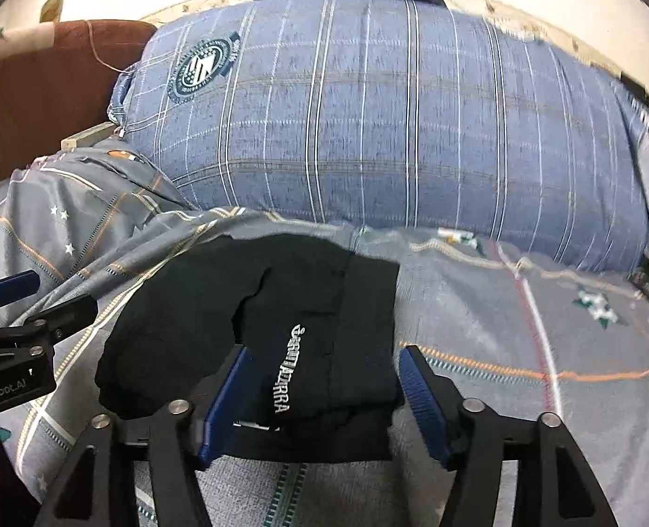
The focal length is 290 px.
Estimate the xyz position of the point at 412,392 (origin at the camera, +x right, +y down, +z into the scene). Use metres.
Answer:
(0.032, 0.047, 0.095)

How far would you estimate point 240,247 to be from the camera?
227mm

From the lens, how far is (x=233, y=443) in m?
0.147

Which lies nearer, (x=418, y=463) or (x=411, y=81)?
(x=418, y=463)

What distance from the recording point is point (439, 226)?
0.440 metres

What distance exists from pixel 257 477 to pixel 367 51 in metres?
0.548

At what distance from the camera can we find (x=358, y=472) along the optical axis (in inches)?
5.29

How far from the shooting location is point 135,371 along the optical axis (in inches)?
5.46

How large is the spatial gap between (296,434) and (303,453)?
0.013 m

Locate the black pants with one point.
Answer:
(297, 288)

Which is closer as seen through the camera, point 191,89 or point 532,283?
point 532,283

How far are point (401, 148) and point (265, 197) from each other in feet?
0.775

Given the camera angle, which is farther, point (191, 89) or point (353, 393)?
point (191, 89)

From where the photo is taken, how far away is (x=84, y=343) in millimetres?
198

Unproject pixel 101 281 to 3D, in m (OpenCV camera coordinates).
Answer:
(-0.257, 0.018, 0.259)

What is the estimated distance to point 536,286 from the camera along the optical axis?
29.0 cm

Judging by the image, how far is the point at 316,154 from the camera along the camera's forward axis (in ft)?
1.405

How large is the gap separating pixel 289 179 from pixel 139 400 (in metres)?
0.387

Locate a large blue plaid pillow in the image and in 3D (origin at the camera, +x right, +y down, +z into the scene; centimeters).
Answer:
(386, 116), at (9.5, -22.9, 39.9)
